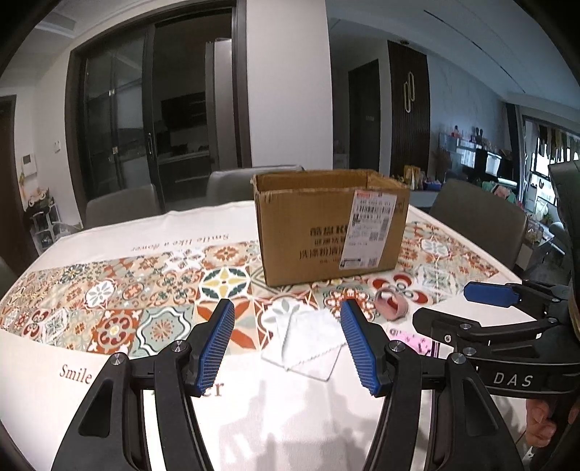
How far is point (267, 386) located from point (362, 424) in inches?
4.16

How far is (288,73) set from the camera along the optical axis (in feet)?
3.846

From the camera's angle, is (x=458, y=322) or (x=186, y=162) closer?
(x=458, y=322)

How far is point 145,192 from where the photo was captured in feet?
2.303

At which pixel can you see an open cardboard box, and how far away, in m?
(332, 226), 0.303 m

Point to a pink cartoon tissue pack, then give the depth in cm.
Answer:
[413, 338], 21.0 cm

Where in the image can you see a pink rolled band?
(392, 308)

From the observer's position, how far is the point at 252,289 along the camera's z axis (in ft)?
1.123

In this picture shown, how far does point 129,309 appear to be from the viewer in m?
0.291

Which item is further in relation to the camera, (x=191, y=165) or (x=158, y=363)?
(x=191, y=165)

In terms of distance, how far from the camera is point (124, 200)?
0.684 m

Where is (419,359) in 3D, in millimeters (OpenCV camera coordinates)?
(49, 42, 65)

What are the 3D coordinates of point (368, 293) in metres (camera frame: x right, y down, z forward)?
(0.125, 0.072, 0.321)

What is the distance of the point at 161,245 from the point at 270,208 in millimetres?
358

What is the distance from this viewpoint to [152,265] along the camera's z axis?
411mm

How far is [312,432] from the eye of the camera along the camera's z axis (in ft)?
0.495

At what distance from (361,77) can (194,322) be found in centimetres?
361.6

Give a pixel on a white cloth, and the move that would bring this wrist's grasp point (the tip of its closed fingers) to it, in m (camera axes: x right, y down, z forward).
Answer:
(302, 334), offset (0.019, 0.073, 0.126)

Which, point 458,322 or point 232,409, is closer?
point 458,322

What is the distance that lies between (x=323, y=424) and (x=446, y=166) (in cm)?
306.1

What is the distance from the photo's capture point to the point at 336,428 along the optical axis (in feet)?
0.498
